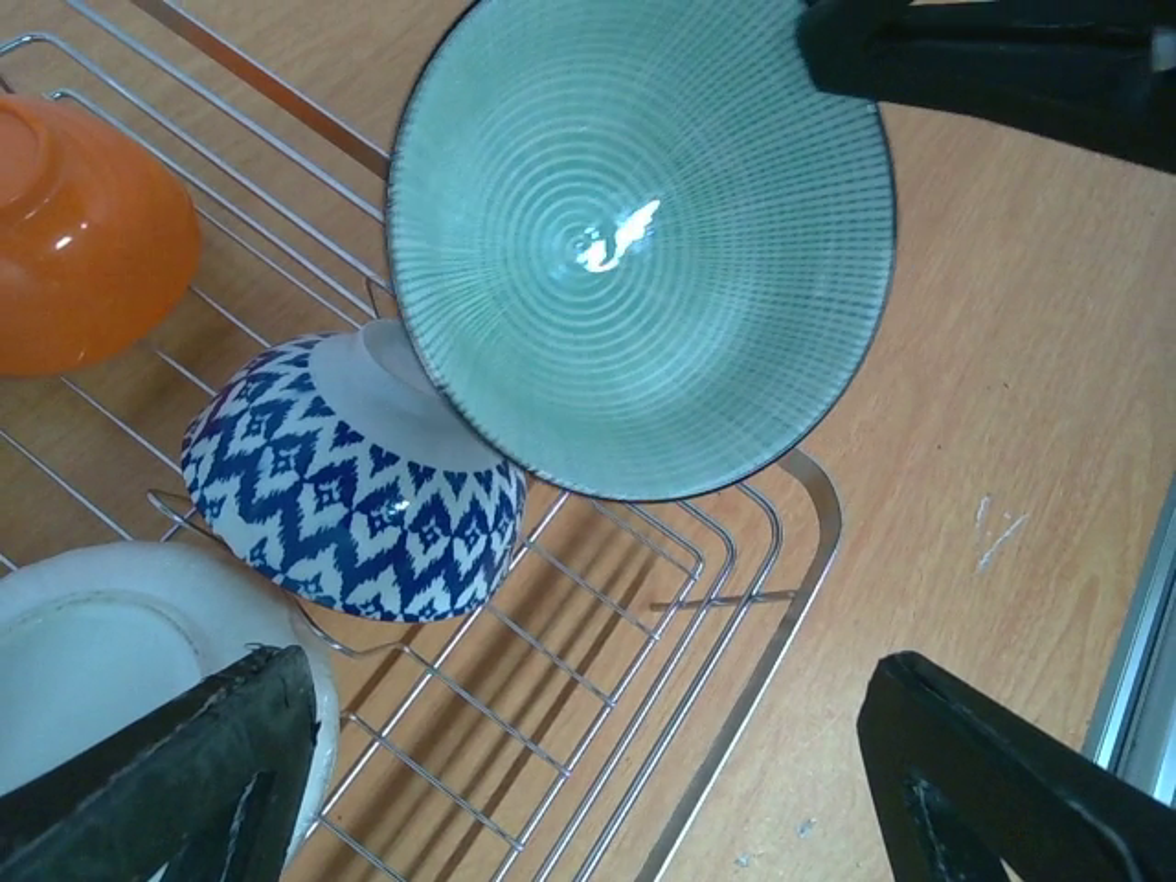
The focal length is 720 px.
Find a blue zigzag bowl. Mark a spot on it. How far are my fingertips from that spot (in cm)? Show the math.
Where the fingertips would meet: at (587, 690), depth ≈ 9.5 cm
Blue zigzag bowl: at (350, 497), depth ≈ 19.9 cm
Forward = object depth - fingertip depth = 19.9 - 9.5 = 10.4 cm
Right of the fingertips ≈ -6.5 cm
Down from the fingertips ≈ -1.7 cm
Distance = sqrt(forward^2 + right^2 + down^2) = sqrt(10.4^2 + (-6.5)^2 + (-1.7)^2) = 12.4 cm
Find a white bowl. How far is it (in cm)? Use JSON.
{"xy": [111, 644], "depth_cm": 17.3}
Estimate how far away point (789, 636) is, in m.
0.221
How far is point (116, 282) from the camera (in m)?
0.276
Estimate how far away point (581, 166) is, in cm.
18.1
